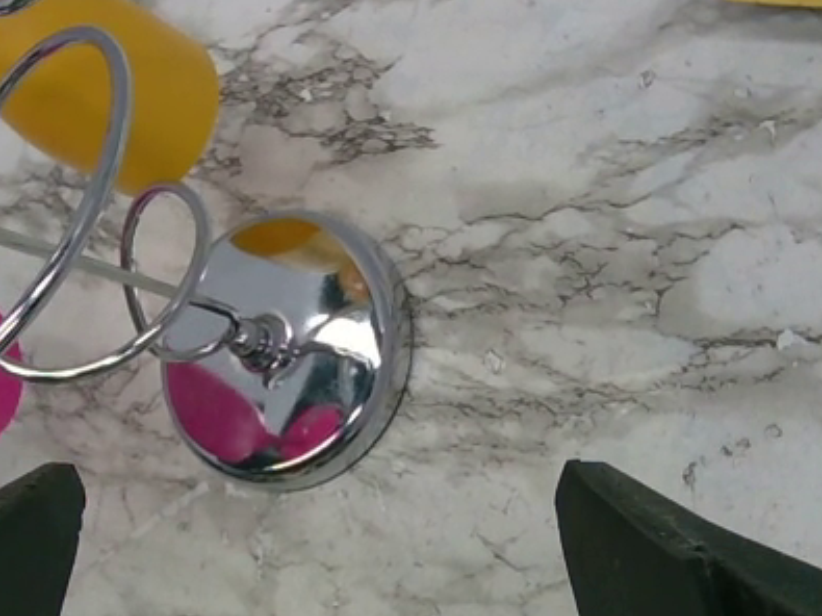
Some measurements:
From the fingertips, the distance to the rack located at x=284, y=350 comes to 26.8 cm.
